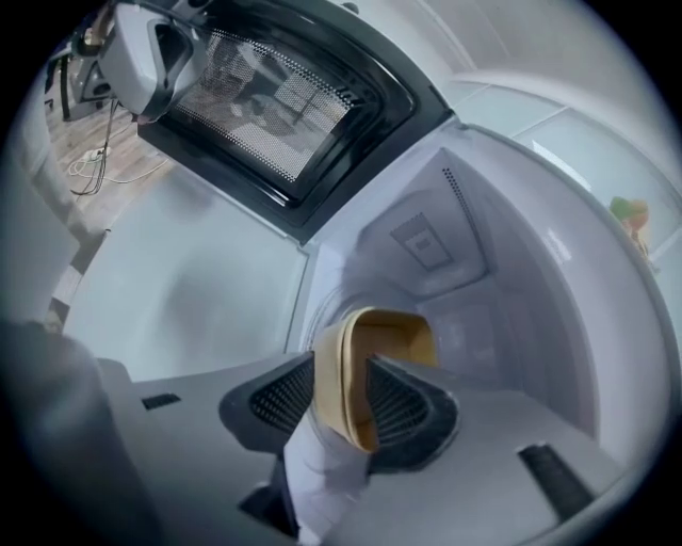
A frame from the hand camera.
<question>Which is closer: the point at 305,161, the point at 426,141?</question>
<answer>The point at 426,141.</answer>
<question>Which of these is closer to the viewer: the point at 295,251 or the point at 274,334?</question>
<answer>The point at 274,334.</answer>
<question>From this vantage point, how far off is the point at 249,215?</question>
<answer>Approx. 20.6 cm.</answer>
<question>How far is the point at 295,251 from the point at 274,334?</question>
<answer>Approx. 12.6 cm.</answer>
